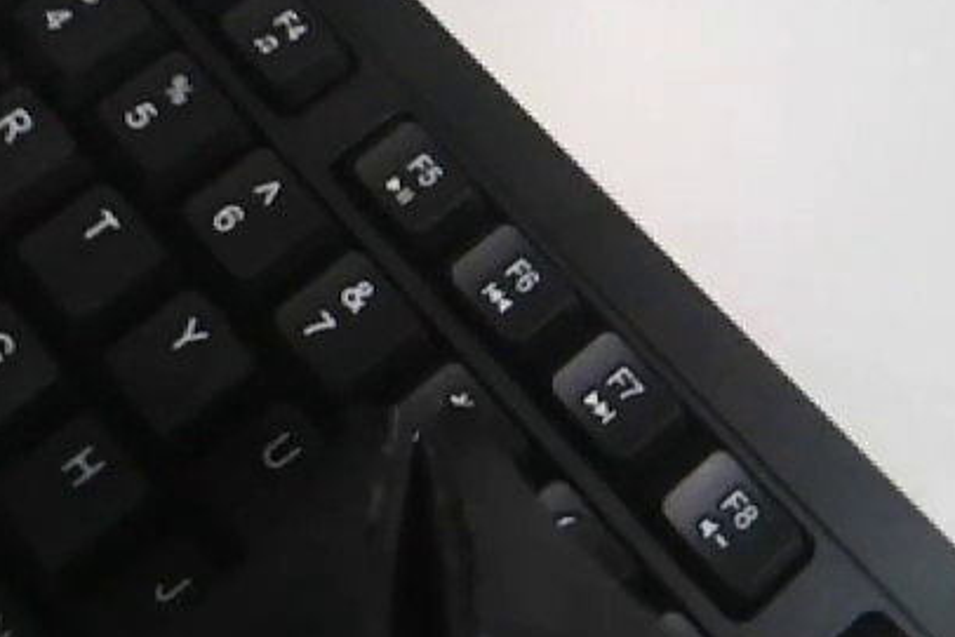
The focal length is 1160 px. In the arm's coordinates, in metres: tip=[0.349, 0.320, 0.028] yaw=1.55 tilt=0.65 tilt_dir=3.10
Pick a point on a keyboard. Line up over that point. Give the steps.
Keyboard: pixel (74, 177)
Where the gripper would land: (405, 555)
Gap right in the image ≈ -0.044 m
Gap up in the image ≈ 0.047 m
Image right, in the arm's axes = (cos(yaw), sin(yaw)) = (cos(1.55), sin(1.55)) = (0.021, 1.000)
Image up, in the arm's axes = (-sin(yaw), cos(yaw)) = (-1.000, 0.021)
Move = gap right × image right + gap up × image up = -0.044 × (0.021, 1.000) + 0.047 × (-1.000, 0.021) = (-0.048, -0.043) m
Goal = tip + move = (0.349, 0.320) + (-0.048, -0.043) = (0.301, 0.277) m
Distance to move = √((-0.048)² + (-0.043)²) = 0.064 m
Lined up already (within 0.02 m)? 0.064 ≥ 0.02, so no
